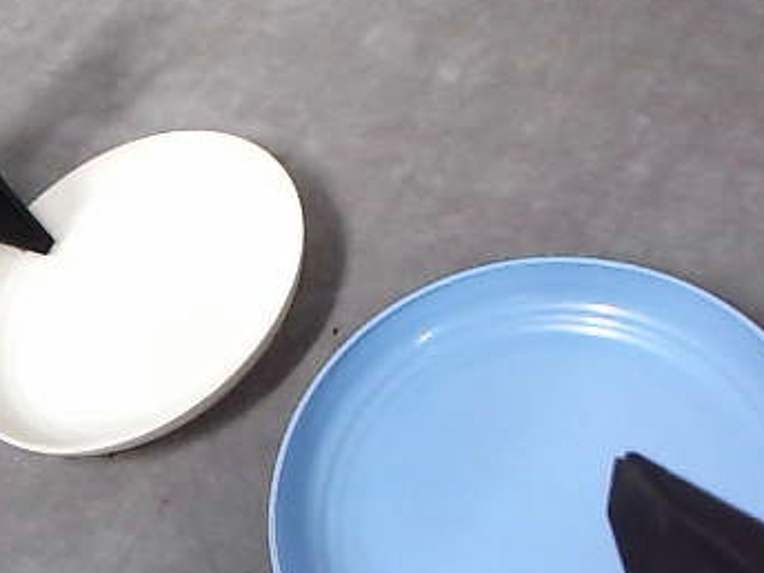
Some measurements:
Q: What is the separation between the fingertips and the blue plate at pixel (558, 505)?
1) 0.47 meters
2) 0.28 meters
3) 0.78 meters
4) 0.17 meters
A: 2
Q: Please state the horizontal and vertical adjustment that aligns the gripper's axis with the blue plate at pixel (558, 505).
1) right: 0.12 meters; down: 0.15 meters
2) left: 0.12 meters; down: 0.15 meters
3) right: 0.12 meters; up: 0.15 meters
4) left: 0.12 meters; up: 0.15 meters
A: 1
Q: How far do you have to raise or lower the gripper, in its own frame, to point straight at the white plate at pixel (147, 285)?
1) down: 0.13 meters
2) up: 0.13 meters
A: 1
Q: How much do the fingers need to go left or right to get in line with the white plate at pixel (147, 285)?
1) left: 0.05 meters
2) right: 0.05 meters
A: 1
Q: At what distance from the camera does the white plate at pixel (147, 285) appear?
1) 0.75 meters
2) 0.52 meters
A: 2
